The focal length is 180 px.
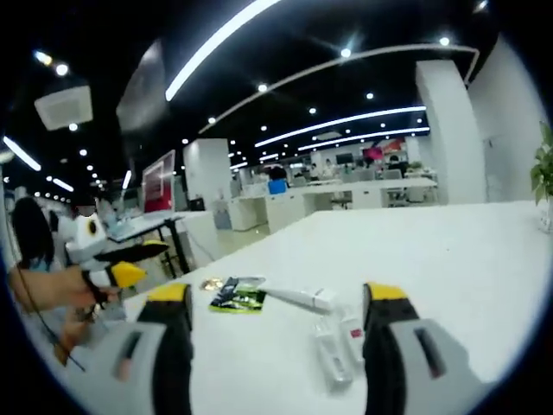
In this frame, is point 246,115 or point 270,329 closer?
point 270,329

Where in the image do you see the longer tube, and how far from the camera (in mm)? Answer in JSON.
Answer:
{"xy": [298, 297], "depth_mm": 328}

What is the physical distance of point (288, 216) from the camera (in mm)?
2931

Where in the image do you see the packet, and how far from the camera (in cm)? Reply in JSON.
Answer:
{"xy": [237, 296], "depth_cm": 36.4}

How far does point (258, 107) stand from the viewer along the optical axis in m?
3.62

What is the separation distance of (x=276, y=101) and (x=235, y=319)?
396.4cm

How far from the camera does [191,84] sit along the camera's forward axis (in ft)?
7.24

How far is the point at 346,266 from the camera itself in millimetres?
429

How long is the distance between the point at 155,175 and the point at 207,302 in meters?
0.59

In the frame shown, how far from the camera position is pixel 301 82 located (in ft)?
8.90

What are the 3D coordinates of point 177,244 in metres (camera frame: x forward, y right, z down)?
(0.765, -0.482, 0.182)

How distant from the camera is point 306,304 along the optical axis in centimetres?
31.4

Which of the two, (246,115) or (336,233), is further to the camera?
(246,115)

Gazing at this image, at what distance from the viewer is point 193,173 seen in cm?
439.7

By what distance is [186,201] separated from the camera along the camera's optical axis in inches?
190.41

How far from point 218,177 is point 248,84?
2.62 m

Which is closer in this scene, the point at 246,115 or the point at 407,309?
the point at 407,309

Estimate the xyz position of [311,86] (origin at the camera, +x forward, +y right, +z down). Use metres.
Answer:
(2.865, 0.644, -2.276)

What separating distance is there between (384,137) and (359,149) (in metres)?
0.94
